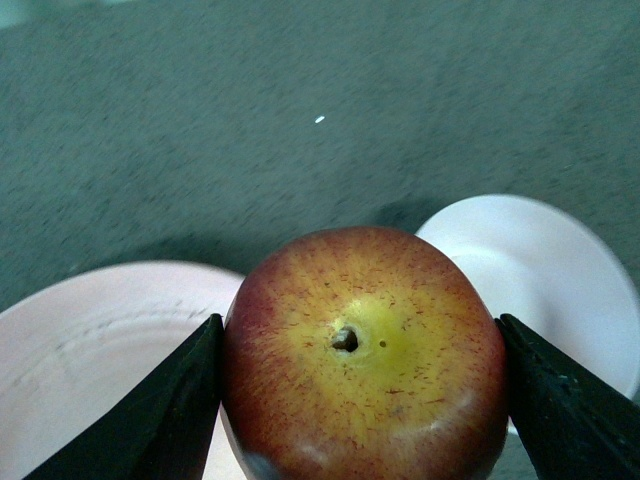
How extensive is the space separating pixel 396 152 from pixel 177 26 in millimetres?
217

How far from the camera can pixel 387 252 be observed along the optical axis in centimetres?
9.3

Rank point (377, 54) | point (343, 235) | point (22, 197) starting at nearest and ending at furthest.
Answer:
point (343, 235) < point (22, 197) < point (377, 54)

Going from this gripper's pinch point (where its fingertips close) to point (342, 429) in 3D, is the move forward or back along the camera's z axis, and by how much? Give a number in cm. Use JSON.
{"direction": "back", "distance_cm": 2.9}

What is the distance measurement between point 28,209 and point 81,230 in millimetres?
39

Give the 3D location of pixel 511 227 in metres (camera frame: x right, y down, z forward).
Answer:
(0.114, -0.011, 0.235)

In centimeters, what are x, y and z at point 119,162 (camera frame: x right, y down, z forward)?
(-13.6, -5.6, 26.9)

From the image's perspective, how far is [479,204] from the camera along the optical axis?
0.737ft

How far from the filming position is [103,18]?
334 millimetres

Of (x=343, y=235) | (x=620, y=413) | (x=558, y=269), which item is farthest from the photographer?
(x=558, y=269)

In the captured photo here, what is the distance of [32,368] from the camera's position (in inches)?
7.95

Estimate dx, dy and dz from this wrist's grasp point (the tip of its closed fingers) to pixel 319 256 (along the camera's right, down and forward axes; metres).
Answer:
(-0.009, -0.019, -0.009)

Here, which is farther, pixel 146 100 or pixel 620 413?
pixel 146 100

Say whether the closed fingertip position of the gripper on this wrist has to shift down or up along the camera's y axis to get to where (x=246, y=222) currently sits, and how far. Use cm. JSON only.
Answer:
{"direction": "up", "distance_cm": 3.6}

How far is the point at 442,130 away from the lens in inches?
11.72

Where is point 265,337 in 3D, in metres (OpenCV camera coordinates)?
(-0.011, 0.020, 0.085)

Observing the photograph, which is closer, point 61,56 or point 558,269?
point 558,269

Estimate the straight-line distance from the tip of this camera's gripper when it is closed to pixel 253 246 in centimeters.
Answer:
15.4

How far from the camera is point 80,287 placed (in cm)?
20.7

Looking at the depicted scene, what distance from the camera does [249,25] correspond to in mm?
341

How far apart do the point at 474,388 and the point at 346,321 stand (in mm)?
28

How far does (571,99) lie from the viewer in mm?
318

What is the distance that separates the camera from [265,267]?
9.7 centimetres

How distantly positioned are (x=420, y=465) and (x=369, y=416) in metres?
0.012

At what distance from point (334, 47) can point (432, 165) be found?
139 mm

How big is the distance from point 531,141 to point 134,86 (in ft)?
0.994

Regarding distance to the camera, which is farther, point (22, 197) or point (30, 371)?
point (22, 197)
